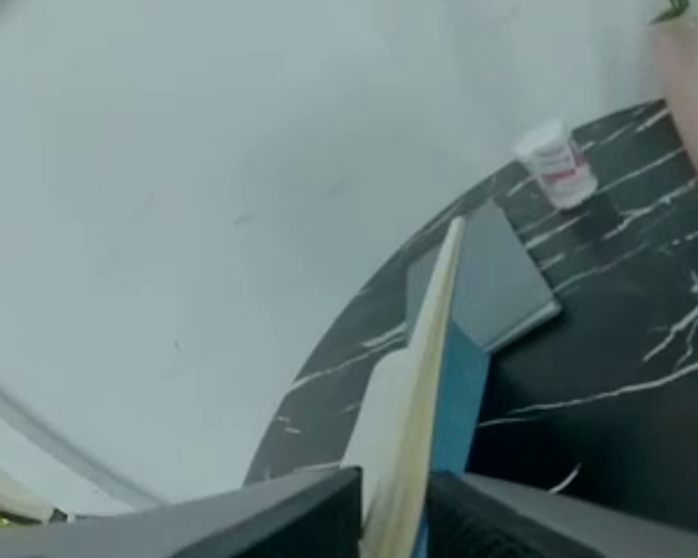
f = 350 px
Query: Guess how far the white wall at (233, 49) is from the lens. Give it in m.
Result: Depth: 0.562 m.
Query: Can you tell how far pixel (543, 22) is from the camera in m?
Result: 0.336 m, roughly.
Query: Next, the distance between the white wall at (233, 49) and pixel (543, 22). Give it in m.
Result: Around 0.502 m.
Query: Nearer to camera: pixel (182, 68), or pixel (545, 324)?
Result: I'd say pixel (545, 324).
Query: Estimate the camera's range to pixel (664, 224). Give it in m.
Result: Maybe 0.200 m.
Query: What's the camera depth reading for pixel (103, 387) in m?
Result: 0.555 m or so.
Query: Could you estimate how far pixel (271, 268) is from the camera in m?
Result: It's about 0.615 m away.
